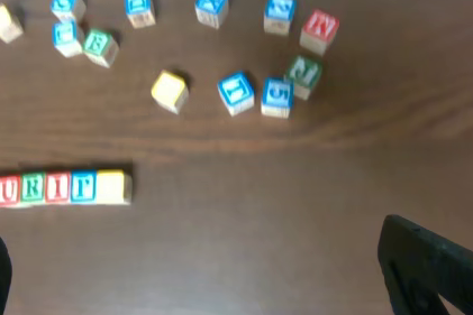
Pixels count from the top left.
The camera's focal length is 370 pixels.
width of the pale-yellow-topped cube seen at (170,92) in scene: 0.04 meters
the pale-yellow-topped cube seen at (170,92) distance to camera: 0.41 meters
